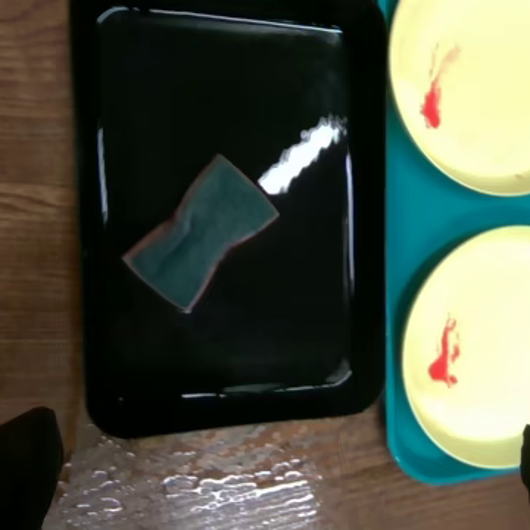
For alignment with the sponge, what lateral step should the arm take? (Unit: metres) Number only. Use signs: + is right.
-0.058
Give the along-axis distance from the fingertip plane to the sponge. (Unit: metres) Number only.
0.207
